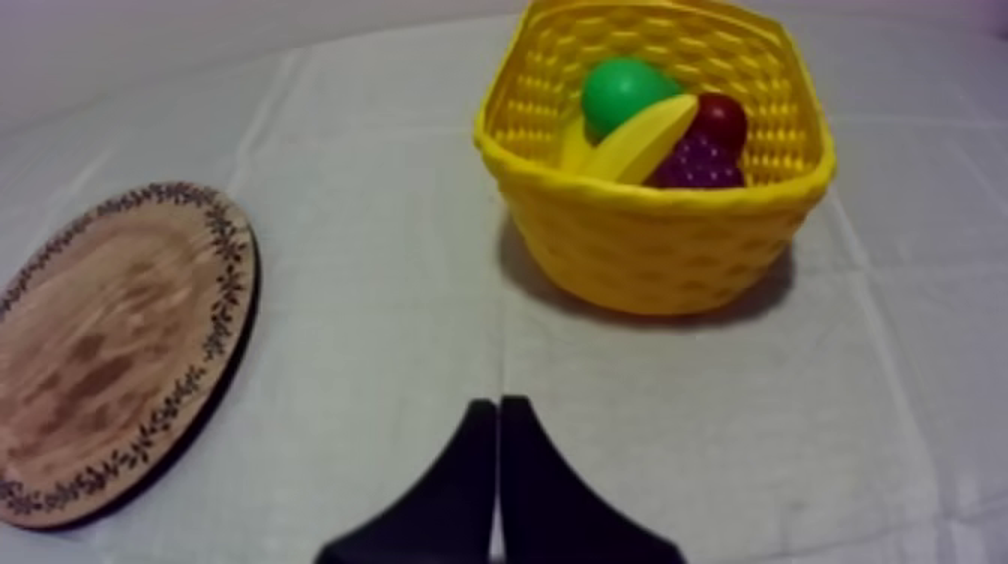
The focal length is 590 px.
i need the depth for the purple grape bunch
13.1 in

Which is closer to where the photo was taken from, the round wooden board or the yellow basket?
the yellow basket

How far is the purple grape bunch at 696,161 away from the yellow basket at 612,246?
4.2 in

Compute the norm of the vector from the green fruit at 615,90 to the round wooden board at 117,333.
15.3 in

